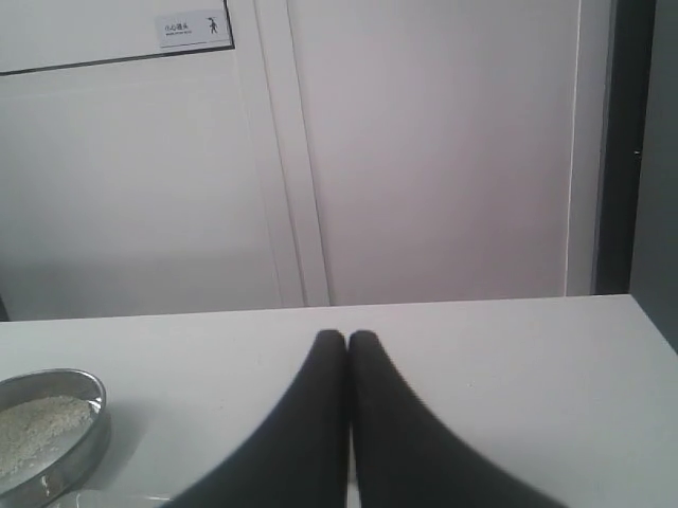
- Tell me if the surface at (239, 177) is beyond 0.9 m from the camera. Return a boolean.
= True
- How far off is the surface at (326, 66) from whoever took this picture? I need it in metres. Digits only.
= 1.099
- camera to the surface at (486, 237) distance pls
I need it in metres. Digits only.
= 1.227
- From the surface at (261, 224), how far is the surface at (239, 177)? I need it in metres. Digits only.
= 0.126
